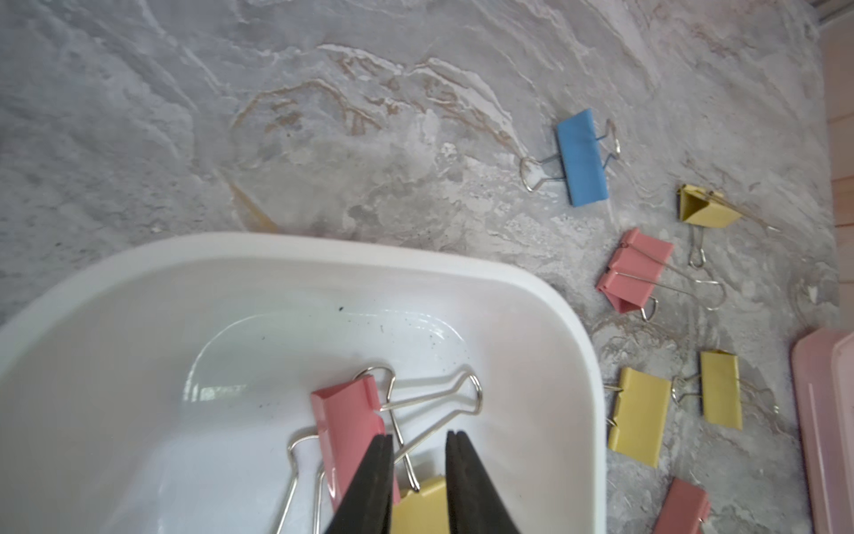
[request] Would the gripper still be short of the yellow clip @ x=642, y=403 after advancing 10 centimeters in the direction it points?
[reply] No.
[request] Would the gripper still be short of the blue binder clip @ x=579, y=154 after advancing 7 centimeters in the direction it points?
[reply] Yes.
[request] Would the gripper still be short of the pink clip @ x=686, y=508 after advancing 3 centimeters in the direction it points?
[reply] Yes.
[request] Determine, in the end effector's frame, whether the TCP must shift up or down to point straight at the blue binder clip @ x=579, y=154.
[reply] Up.
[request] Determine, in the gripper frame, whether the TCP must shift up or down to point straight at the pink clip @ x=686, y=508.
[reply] Down.
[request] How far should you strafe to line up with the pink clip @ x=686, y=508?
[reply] 18.3 centimeters right.
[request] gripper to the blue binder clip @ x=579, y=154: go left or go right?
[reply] Right.
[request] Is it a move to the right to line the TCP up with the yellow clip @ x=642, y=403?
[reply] Yes.
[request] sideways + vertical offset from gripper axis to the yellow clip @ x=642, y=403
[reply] 13.9 centimeters right, 6.4 centimeters down.
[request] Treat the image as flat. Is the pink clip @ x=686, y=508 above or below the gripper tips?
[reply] Below.
